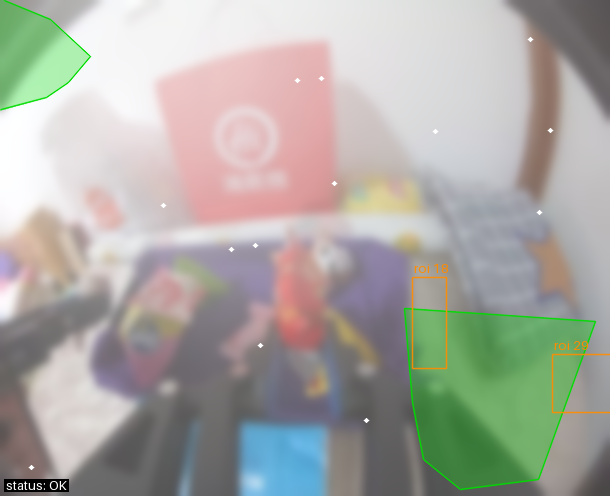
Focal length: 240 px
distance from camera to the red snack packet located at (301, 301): 0.088 m.
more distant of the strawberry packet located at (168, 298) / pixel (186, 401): The strawberry packet located at (168, 298).
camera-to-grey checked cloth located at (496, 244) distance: 0.248 m.
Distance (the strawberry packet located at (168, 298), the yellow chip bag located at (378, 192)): 0.320 m.
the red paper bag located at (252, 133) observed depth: 0.254 m.
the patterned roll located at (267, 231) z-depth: 0.296 m.
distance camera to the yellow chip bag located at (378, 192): 0.342 m.
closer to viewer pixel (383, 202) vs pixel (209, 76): Pixel (209, 76).
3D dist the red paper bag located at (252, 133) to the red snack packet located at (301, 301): 0.250 m.
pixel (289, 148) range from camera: 0.266 m.
